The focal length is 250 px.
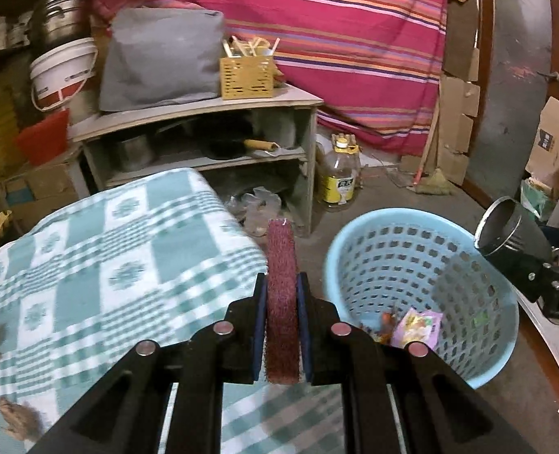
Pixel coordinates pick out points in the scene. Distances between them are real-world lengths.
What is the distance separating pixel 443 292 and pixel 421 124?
53.09 inches

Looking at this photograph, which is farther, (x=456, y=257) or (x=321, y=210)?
(x=321, y=210)

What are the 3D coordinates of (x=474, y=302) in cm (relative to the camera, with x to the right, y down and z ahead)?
(27.4, 10.9, 26.4)

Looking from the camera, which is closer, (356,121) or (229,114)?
(229,114)

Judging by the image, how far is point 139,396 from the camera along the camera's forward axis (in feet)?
0.141

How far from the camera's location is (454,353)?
0.266 meters

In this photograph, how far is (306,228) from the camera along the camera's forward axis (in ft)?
3.310

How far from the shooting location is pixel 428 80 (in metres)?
1.089

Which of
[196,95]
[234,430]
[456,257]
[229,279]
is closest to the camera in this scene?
[234,430]

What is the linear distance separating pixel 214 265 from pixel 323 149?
1.033m

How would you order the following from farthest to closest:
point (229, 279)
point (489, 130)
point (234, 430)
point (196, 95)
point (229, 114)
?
1. point (489, 130)
2. point (229, 114)
3. point (196, 95)
4. point (229, 279)
5. point (234, 430)

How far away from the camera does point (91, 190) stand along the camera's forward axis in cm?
65.5

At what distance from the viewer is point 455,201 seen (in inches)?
49.67

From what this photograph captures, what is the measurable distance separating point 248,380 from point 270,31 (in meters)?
1.086

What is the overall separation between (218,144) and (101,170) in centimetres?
41.6

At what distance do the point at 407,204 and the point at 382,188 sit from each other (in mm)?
187

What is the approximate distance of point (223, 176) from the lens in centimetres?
103.1

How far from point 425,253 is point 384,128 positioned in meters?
1.115

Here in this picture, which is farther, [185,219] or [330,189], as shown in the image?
[330,189]

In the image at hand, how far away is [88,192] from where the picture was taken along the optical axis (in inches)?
24.85

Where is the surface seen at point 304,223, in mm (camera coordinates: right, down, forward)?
(101, -16, 1007)

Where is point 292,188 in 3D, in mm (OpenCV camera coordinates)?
(55, -156, 1015)

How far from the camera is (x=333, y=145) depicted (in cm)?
108.5
